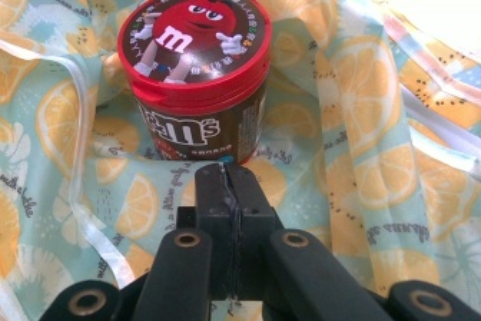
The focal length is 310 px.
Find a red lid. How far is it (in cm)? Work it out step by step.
Location: (195, 42)
Edge pixels: (120, 57), (268, 57)
Apparent size = 268 − 120 = 148 px
Real size ≈ 5.8 cm
Depth = focal length × real size / apparent size = 310 × 5.8 / 148 = 12.1 cm
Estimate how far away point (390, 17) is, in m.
0.155
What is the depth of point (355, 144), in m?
0.120
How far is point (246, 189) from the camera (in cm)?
8.5
